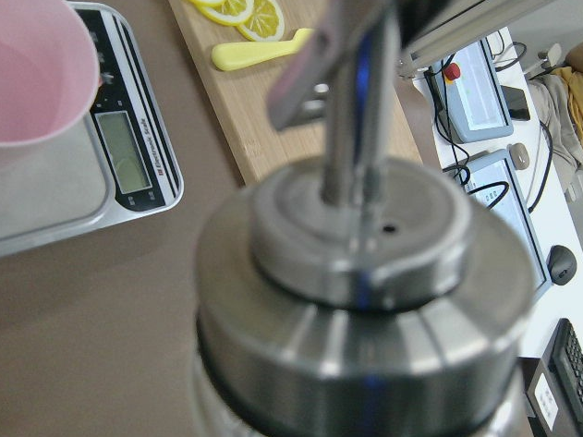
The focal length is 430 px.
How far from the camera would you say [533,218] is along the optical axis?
939 mm

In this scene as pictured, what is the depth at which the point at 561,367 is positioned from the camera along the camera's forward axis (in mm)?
836

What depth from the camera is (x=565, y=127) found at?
5.273 ft

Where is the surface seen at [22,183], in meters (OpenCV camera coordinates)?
(-0.143, -0.019, 0.227)

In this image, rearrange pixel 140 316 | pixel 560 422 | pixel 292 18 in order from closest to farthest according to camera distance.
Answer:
pixel 140 316, pixel 292 18, pixel 560 422

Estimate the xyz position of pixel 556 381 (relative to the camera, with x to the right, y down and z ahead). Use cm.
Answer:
(51.1, 31.3, 82.0)

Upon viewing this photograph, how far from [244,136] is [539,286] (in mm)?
733

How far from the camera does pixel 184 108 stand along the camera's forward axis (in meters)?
0.338

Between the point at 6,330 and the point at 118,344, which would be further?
the point at 118,344

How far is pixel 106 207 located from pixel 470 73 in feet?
2.548

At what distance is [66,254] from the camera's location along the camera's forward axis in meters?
0.268

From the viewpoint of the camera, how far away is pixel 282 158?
0.371 m

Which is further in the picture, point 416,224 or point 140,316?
point 140,316

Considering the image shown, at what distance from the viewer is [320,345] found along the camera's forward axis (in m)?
0.101

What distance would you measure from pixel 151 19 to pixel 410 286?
1.043 ft

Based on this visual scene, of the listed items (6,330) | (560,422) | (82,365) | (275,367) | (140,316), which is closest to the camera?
(275,367)

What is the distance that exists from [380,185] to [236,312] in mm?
52

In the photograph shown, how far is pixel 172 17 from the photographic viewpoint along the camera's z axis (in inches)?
13.62

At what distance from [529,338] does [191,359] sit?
76.7cm

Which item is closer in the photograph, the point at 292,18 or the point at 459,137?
the point at 292,18

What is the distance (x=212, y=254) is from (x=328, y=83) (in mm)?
61

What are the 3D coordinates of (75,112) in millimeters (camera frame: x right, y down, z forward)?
(-89, -44, 175)

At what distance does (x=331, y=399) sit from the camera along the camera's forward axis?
9.9 centimetres
